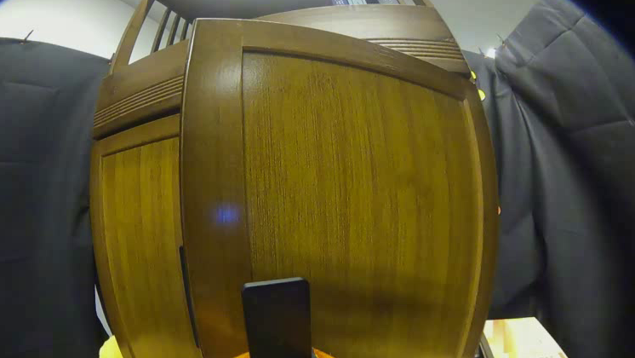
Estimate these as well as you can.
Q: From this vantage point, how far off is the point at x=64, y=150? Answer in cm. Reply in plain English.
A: The camera is separated from the point at x=64, y=150 by 73.5cm.
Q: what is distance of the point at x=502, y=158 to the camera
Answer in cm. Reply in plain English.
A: The photo places the point at x=502, y=158 at a depth of 94.4cm.
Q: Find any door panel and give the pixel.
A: x=352, y=204
